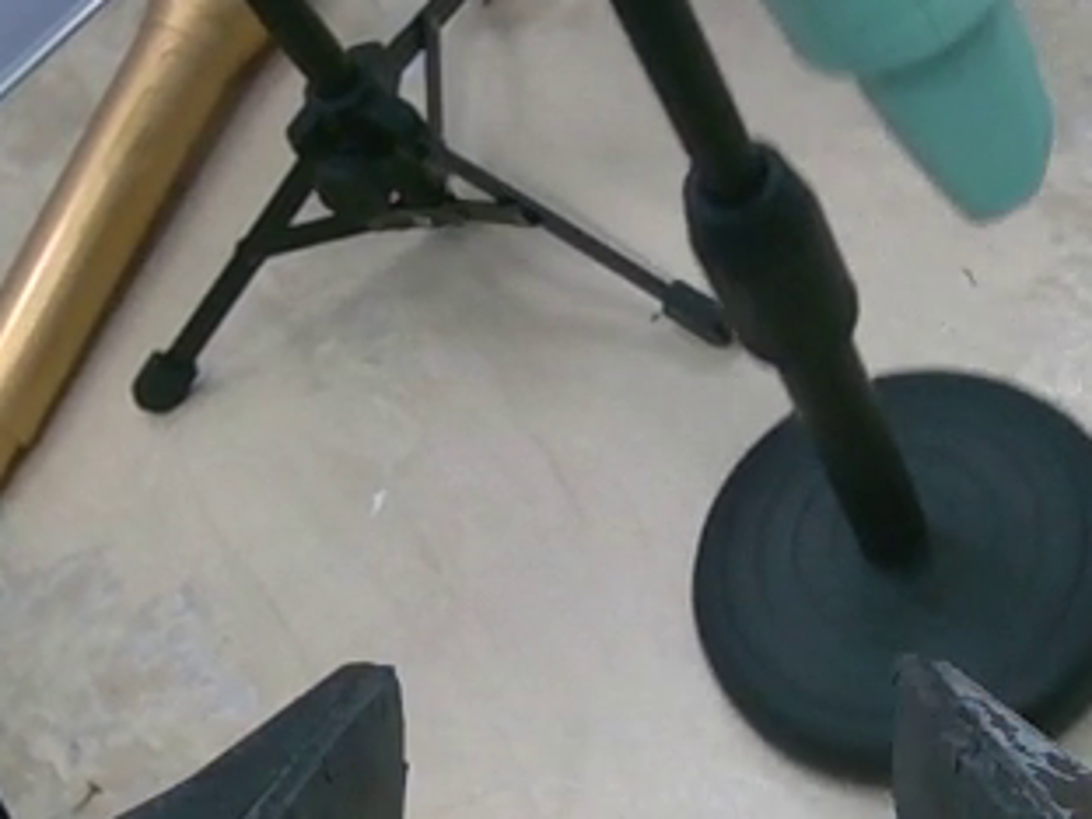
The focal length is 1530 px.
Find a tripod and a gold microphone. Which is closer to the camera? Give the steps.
Tripod: pixel (379, 166), depth ≈ 43.9 cm
Gold microphone: pixel (194, 50), depth ≈ 52.6 cm
Depths: 43.9 < 52.6
Closer: tripod
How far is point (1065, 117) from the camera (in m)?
0.428
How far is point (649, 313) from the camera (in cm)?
44.7
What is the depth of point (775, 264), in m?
0.259
